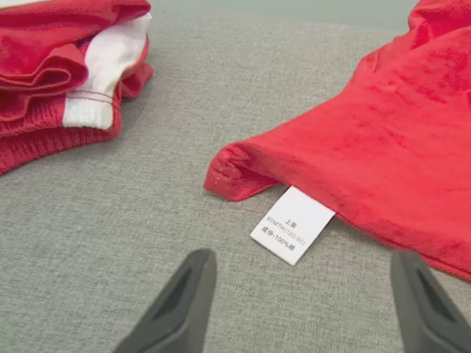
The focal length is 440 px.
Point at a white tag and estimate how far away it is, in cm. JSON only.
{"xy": [291, 224], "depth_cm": 20.2}
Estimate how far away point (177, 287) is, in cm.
9.1
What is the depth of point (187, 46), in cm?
34.1
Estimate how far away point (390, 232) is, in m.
0.194
